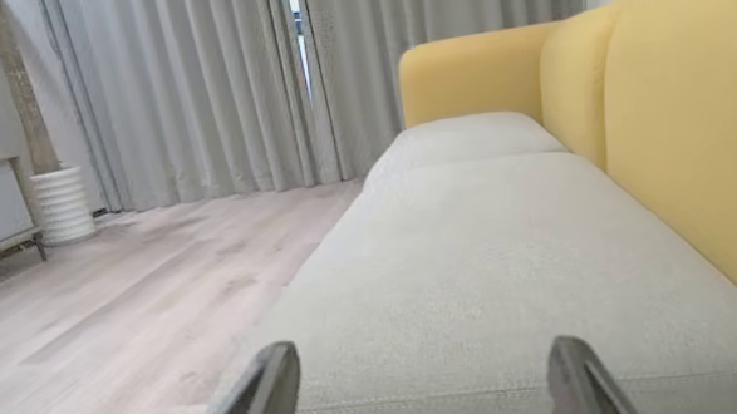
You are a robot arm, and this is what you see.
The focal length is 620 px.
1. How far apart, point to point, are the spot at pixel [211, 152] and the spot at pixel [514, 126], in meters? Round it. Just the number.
2.3
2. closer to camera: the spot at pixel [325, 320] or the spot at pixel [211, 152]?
spot at pixel [325, 320]
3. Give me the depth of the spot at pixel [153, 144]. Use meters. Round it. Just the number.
3.9
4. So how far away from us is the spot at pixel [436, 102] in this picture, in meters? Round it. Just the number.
2.7
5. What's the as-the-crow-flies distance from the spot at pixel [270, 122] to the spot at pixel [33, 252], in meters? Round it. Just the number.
1.4
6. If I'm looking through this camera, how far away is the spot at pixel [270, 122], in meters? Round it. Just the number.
3.8
